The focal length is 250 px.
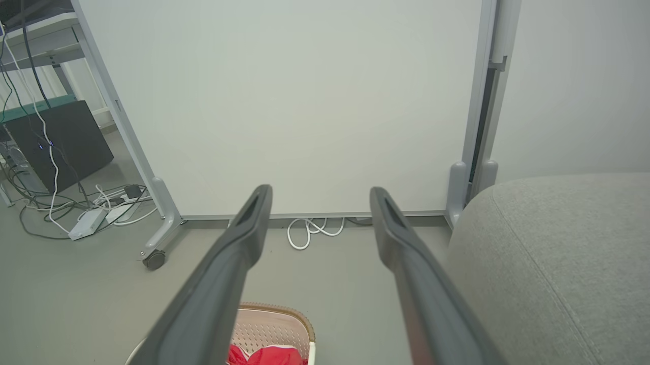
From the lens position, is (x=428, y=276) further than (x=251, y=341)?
No

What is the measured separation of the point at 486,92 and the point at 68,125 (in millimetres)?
2220

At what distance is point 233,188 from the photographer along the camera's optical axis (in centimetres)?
81.4

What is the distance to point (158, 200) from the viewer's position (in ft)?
2.844

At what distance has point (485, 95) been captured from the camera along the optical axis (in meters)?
0.578

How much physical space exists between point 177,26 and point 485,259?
79.5 cm

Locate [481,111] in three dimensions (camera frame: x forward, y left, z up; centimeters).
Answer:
(60.3, -39.1, 17.2)

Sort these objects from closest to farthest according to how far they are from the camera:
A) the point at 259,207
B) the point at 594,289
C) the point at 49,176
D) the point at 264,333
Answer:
the point at 259,207 < the point at 594,289 < the point at 264,333 < the point at 49,176

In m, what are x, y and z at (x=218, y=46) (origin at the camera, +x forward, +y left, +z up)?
(0.603, 0.256, 0.332)

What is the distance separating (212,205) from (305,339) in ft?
1.954

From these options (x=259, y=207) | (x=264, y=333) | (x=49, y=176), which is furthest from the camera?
(x=49, y=176)

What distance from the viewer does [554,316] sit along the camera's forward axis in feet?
0.709

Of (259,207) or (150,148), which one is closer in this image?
(259,207)

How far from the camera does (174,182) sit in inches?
32.95

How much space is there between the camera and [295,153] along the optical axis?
2.367 ft

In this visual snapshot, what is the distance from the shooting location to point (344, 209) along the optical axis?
0.796 m

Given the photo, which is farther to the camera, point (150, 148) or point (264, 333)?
point (150, 148)

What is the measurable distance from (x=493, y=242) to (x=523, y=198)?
83 mm

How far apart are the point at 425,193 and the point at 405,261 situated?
71.7 cm

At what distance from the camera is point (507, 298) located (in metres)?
0.271

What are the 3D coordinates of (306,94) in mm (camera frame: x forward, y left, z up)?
(632, 41, 222)

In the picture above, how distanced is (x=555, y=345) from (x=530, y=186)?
9.26 inches

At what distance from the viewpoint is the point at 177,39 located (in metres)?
0.606
